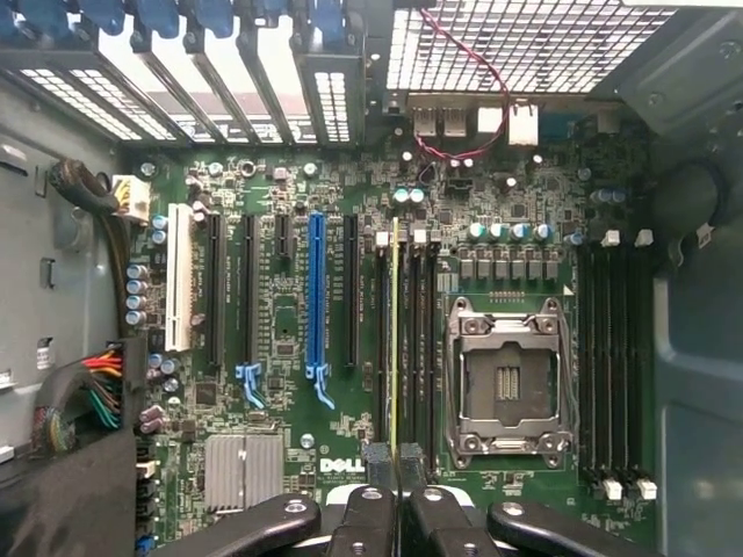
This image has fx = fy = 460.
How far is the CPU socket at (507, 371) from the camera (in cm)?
27.7
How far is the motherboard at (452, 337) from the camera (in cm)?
28.3
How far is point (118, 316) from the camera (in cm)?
28.2
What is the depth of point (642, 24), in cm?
18.7
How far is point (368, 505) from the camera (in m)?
0.093
